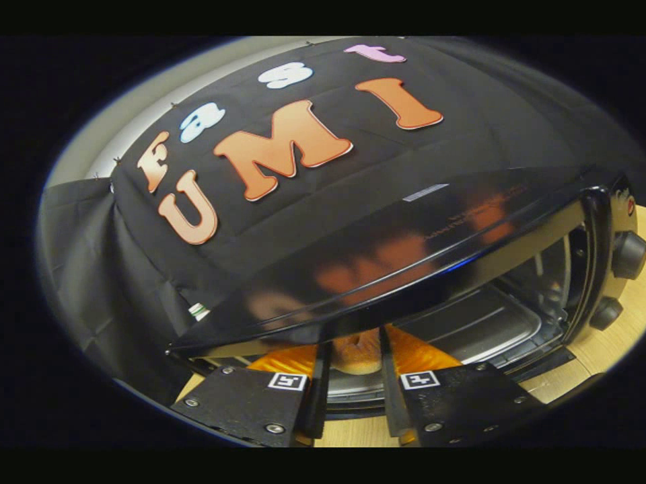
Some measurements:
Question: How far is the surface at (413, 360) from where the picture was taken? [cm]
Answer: Estimated at 8.5 cm.

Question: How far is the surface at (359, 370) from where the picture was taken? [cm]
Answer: Estimated at 11.2 cm.

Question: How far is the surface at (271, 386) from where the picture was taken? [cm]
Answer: Estimated at 6.5 cm.

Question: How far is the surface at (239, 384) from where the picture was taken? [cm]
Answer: Estimated at 6.3 cm.

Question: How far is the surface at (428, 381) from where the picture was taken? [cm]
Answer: Estimated at 5.9 cm.

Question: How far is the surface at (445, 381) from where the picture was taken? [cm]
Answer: Estimated at 5.6 cm.

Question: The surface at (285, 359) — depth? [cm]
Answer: That's 9.9 cm.

